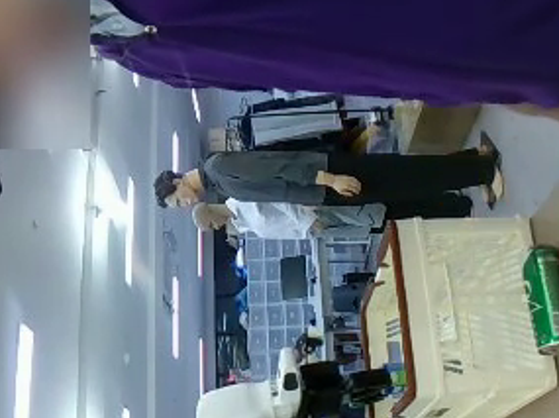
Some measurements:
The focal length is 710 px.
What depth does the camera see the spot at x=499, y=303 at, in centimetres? I'd say 91.1 centimetres.
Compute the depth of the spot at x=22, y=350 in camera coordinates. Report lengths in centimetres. It's about 286.8 centimetres away.
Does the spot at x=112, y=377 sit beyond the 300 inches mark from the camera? No
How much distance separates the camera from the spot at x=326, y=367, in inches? The depth is 43.2 inches.
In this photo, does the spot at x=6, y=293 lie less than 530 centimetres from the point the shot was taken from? Yes
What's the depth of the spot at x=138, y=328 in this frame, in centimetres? I'd estimate 429.9 centimetres.
